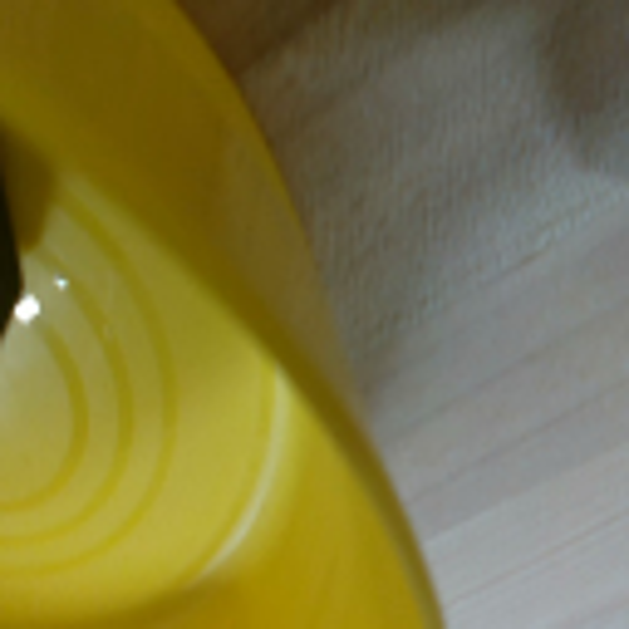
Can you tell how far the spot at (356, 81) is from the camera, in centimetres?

7.1 centimetres

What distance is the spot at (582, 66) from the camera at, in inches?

2.8 inches

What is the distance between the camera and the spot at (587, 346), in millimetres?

90 millimetres

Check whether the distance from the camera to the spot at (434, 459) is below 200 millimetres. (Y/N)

Y

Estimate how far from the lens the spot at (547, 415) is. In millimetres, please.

95 millimetres

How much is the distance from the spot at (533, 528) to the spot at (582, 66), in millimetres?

62 millimetres

